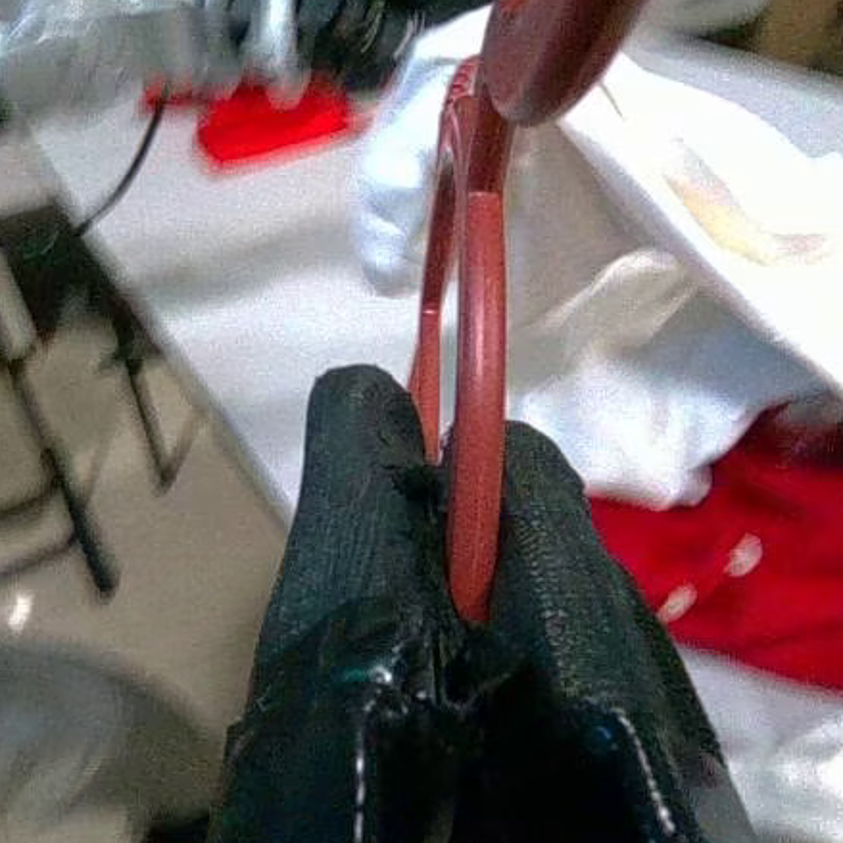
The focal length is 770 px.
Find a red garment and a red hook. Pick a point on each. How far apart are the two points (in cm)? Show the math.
Red garment: at (809, 563), depth: about 26.6 cm
Red hook: at (553, 39), depth: about 5.3 cm
Difference in the image plane: about 16.2 cm
Depth difference = 26.6 - 5.3 = 21.3 cm
Straight-line distance = sqrt(difference in the image plane^2 + depth difference^2) = sqrt(16.2^2 + 21.3^2) = 26.8 cm
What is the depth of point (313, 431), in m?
0.083
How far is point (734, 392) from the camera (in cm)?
29.2
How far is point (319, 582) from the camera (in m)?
0.061
